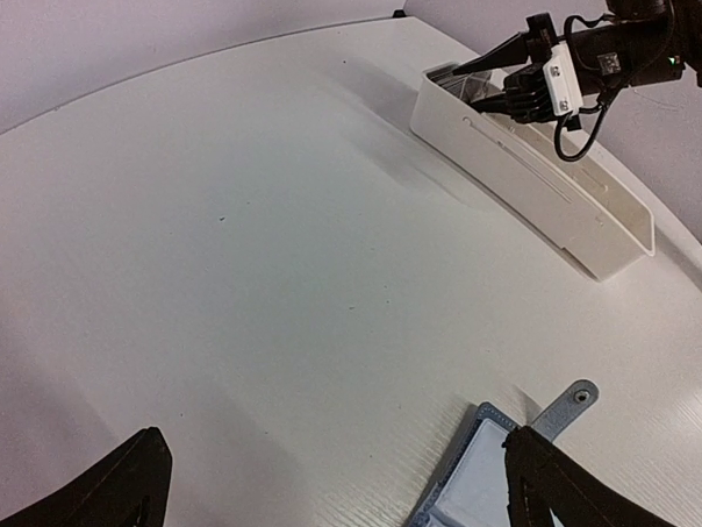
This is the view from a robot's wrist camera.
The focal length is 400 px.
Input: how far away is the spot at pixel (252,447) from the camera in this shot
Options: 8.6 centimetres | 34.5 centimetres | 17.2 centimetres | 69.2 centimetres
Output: 17.2 centimetres
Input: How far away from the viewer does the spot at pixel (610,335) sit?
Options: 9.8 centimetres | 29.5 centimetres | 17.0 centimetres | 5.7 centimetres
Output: 29.5 centimetres
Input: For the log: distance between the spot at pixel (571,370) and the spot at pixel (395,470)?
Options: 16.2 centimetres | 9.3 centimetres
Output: 16.2 centimetres
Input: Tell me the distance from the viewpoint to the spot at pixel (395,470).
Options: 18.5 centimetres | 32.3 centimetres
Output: 18.5 centimetres
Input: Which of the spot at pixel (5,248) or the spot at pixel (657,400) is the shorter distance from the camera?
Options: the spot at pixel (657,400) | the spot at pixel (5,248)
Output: the spot at pixel (5,248)
